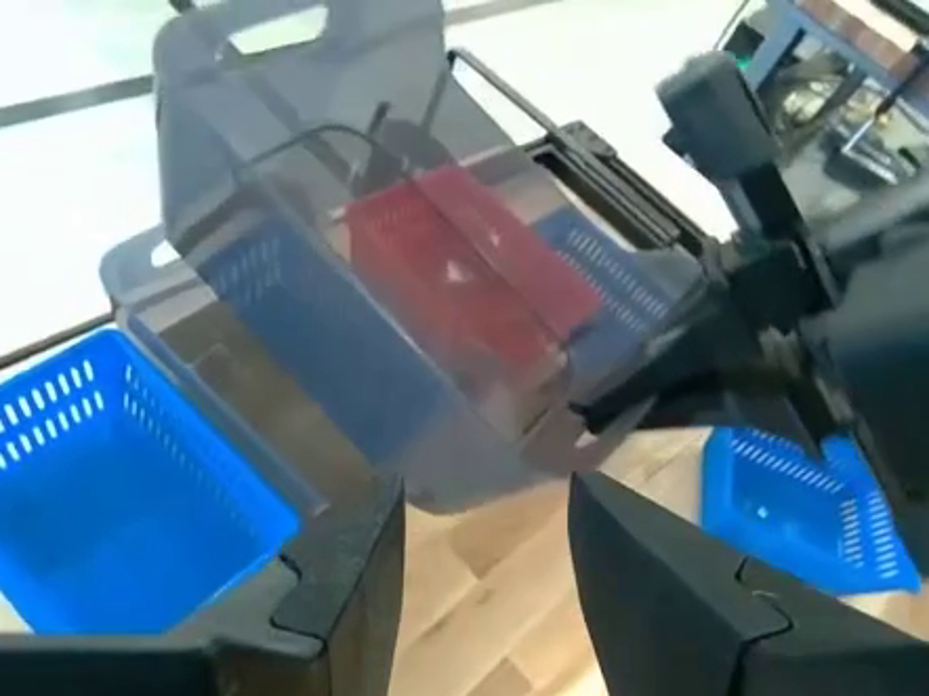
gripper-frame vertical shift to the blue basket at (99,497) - 12.9cm down
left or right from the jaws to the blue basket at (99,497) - Left
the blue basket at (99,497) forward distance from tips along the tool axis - 23.0cm
